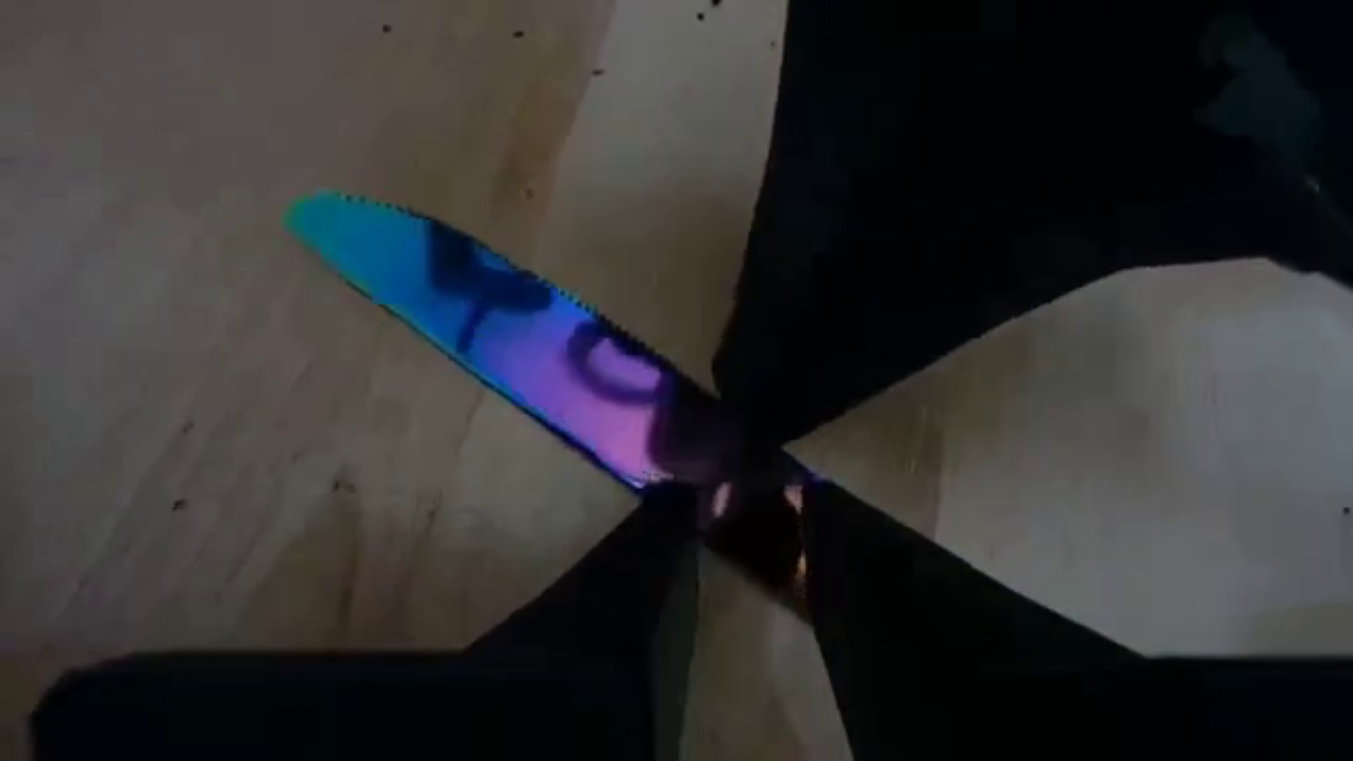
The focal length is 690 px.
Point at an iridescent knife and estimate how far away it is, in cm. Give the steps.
Location: (546, 351)
Opposite edges: (324, 193), (751, 497)
Apparent size = sqrt((751 - 324)^2 + (497 - 193)^2) = 524 px
Actual size: about 7.7 cm
Depth = focal length * actual size / apparent size = 690 * 7.7 / 524 = 10.1 cm
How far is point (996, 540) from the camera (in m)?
0.127
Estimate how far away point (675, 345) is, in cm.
10.9
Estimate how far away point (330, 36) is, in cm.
10.4
